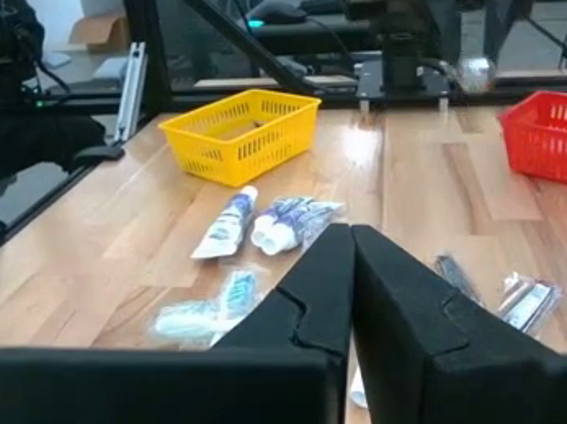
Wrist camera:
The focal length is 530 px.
**How far left/right must the TCP travel to sit in line with the tube seen at 219,245?**
left by 82 millimetres

**Along the tool's pointing axis, how far past the tip is the tube seen at 219,245?**
269 millimetres

**To get the tube seen at 219,245 straight ahead of the gripper, up or down in its camera view?**
down

